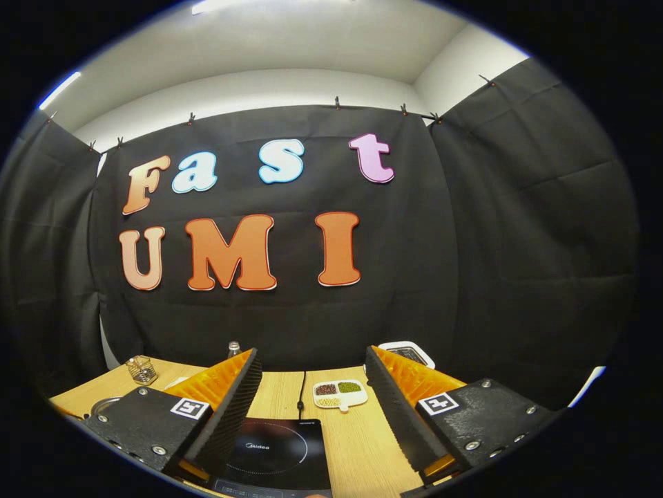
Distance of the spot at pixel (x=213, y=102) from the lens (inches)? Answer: 37.8 inches
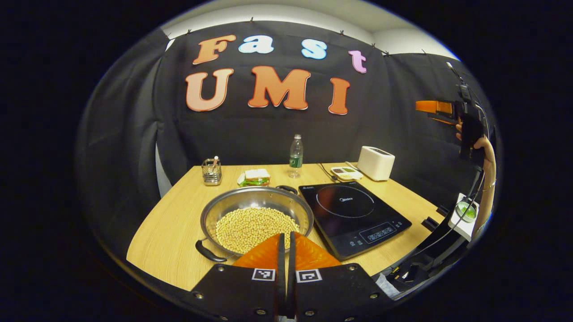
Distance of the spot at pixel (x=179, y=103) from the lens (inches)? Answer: 25.0 inches
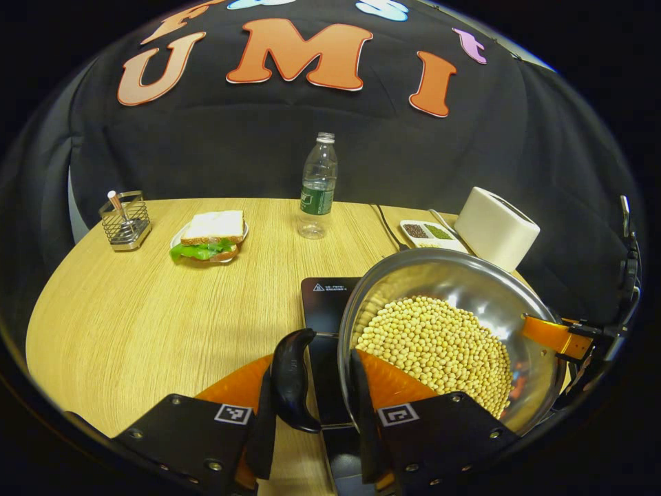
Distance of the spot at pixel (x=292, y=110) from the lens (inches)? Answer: 18.4 inches
